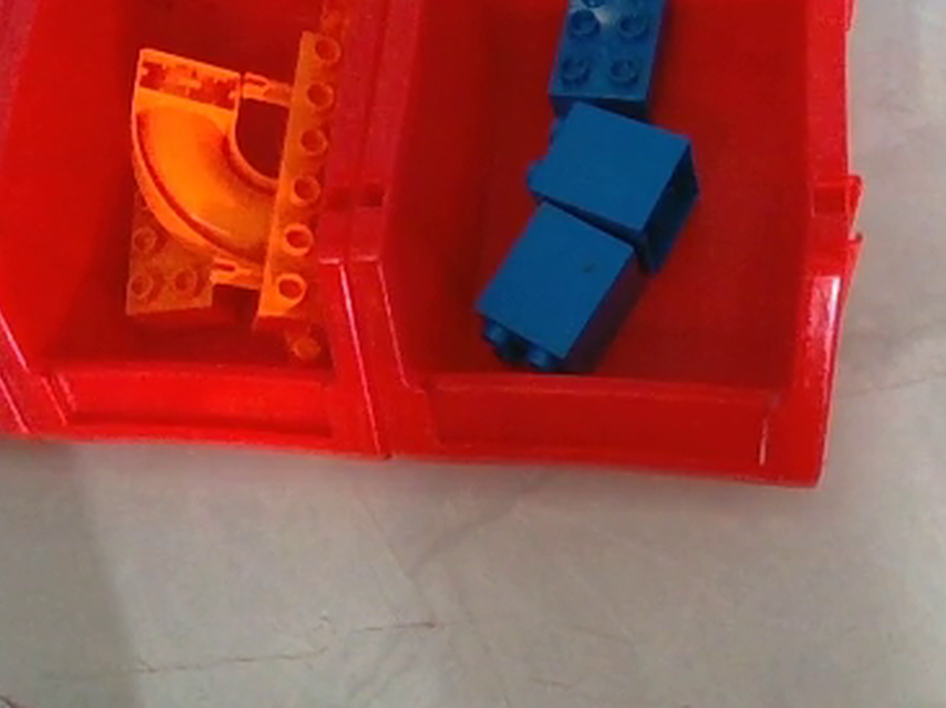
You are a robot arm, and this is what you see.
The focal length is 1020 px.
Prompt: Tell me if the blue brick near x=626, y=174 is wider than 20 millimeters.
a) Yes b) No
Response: a)

